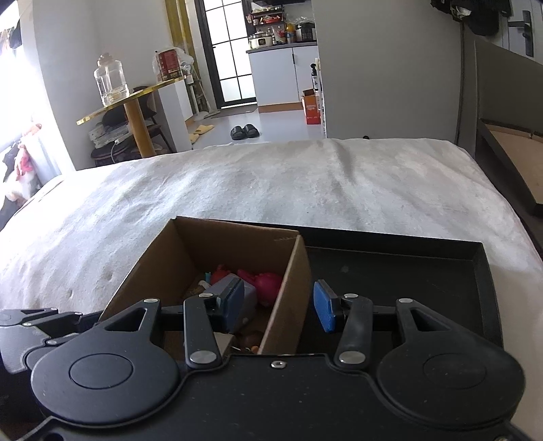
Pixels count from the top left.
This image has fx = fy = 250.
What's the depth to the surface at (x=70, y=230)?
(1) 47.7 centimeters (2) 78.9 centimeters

(1)

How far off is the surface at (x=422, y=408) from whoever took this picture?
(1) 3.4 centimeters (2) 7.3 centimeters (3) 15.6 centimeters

(1)

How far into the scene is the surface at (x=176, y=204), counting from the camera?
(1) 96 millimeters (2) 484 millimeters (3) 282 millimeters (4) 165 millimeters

(2)

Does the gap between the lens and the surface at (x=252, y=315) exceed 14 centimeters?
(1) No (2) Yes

(2)

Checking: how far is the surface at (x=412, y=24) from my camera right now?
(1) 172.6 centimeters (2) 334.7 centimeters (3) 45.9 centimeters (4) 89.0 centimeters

(4)

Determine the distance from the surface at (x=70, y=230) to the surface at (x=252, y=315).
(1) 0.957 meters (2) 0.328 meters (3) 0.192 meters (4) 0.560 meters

(4)

